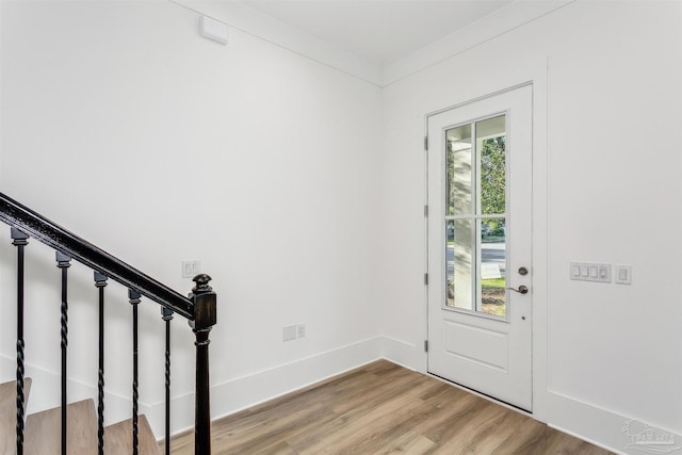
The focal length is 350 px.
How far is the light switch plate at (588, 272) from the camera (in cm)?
214.6
